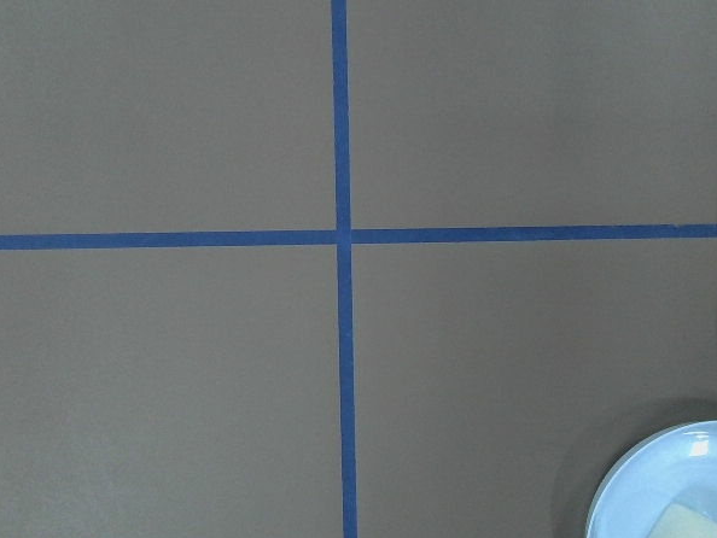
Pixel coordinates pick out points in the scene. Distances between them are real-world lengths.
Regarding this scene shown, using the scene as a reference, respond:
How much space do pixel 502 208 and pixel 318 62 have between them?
0.161 meters

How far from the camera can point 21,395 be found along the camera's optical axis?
0.433m

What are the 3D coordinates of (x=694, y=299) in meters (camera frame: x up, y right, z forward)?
(-0.022, 0.241, 0.404)

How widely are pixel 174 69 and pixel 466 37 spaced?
0.649 ft

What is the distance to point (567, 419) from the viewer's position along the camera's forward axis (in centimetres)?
41.9

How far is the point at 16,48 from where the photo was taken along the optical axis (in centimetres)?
40.6

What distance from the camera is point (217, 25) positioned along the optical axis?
1.312 feet

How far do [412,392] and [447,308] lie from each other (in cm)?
6.5

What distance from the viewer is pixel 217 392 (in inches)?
16.72

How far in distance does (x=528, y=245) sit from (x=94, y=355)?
31.0 centimetres

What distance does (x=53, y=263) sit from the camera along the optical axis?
0.421 m

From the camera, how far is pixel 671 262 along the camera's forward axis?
15.80 inches

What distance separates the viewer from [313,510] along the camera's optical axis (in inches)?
17.13

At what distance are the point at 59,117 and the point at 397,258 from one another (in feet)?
0.803

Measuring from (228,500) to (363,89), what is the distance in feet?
1.003

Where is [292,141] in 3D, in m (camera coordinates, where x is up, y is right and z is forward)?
(0.087, -0.044, 0.407)

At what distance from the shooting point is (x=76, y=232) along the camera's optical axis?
421mm

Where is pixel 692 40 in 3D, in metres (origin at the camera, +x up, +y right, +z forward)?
(0.162, 0.235, 0.392)
